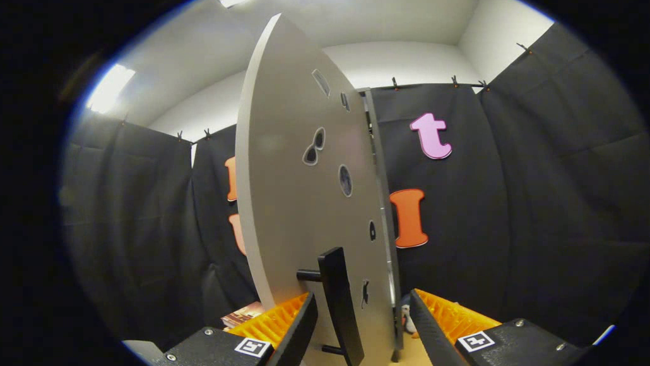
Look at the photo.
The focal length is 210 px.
the spot at (247, 182) depth value (millimetres): 134
line length the spot at (247, 182) to the spot at (216, 266) (millimetres): 1226
nearest pick (the spot at (227, 249), the spot at (418, 278)): spot at (418, 278)
depth diff the spot at (216, 266) - the spot at (485, 307) (millimetres): 429
